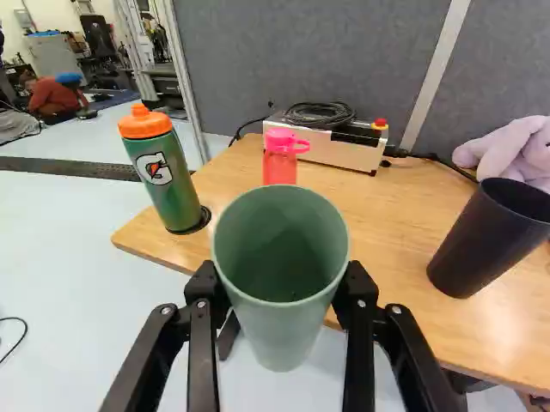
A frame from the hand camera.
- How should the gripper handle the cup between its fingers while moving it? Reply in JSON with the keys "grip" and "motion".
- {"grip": "firm enough to hold the sides without squashing them", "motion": "keep it upright and move slowly"}
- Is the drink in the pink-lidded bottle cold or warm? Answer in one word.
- Unknown
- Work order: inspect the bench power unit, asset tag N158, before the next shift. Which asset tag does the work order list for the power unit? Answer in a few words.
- Asset tag N158
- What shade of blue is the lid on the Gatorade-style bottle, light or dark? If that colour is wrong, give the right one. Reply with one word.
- Orange
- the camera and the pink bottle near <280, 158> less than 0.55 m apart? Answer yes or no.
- Yes.
